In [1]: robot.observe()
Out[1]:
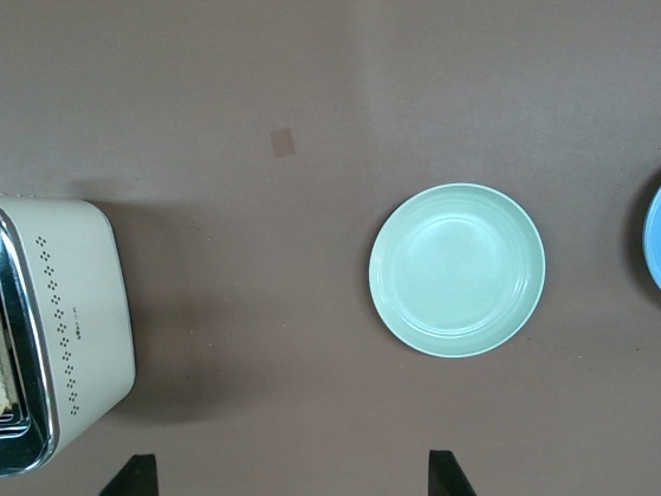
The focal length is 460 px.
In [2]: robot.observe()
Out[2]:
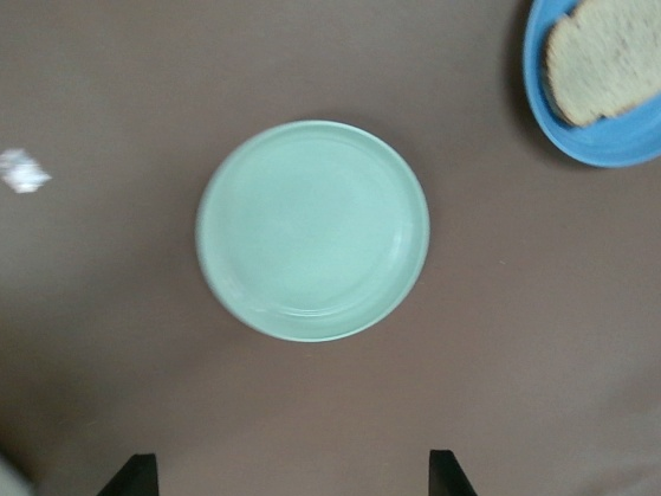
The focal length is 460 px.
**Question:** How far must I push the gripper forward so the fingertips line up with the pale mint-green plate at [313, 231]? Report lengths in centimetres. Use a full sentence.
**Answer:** Moving straight along its axis, the tool tip reaches the level of the pale mint-green plate at [313, 231] after 26.2 cm.

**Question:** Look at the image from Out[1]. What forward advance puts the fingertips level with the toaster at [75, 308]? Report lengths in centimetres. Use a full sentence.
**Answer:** The gripper's remaining advance to be level with the toaster at [75, 308] is 27.5 cm.

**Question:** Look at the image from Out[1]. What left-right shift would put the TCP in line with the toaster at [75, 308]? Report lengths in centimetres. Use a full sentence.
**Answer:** The lateral shift required before the jaws line up with the toaster at [75, 308] is 23.0 cm to the left.

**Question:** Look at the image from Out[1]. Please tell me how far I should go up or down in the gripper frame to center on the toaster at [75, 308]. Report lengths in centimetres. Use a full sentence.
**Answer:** The up/down offset of the toaster at [75, 308] from the tool axis, in the tool frame, is 2.0 cm up.

